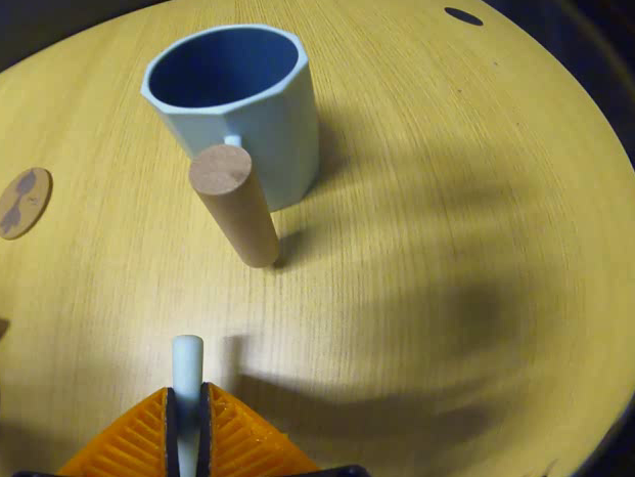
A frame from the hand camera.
[INFO] the spot at pixel (226, 249) camera distance: 20 centimetres.
[INFO] nearer to lens (the spot at pixel (434, 100) / the spot at pixel (236, 205)): The spot at pixel (236, 205).
[INFO] the spot at pixel (114, 98) vs the spot at pixel (159, 413) nearer: The spot at pixel (159, 413).
[INFO] depth at the spot at pixel (347, 115): 24 centimetres.
